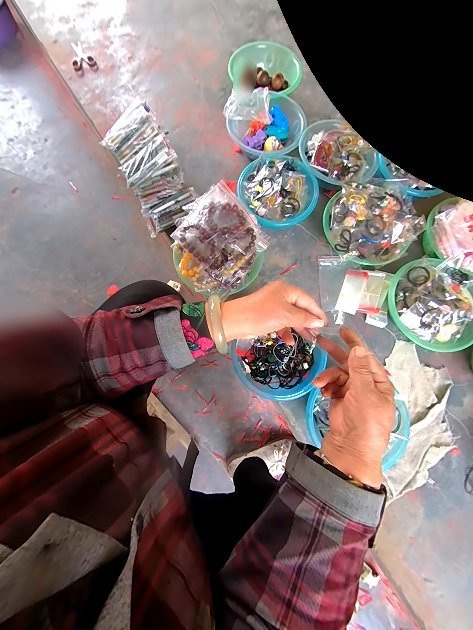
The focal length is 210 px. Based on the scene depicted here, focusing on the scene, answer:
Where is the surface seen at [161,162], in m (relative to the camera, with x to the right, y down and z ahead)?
(-0.210, -0.426, 0.593)

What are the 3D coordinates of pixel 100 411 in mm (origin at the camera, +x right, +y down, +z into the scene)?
(-150, 107, 233)

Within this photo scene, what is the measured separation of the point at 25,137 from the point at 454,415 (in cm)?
186.2

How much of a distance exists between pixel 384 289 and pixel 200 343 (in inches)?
22.70

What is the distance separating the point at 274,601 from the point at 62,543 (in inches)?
8.27

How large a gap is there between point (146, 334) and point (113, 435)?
106 mm

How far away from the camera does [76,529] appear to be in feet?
0.41

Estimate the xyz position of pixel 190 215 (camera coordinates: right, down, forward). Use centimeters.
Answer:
(-10.6, -22.7, 48.2)

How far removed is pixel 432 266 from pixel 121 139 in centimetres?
92.8

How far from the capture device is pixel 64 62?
77.2cm

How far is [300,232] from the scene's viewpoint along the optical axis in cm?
65.0

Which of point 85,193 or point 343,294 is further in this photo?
point 85,193

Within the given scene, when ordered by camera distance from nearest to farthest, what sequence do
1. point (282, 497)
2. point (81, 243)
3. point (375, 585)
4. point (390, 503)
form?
point (282, 497) < point (390, 503) < point (375, 585) < point (81, 243)

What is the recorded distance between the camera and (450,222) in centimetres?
53.6

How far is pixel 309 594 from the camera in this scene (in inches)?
7.56

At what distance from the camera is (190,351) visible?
0.26 metres

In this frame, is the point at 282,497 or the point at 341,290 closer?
the point at 282,497

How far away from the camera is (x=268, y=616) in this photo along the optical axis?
0.19 m

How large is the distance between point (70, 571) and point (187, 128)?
3.323ft

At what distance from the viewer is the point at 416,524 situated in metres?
0.50

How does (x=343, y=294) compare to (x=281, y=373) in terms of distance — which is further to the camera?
(x=343, y=294)

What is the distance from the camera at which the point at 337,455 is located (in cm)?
23.5

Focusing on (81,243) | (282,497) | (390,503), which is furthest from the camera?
(81,243)
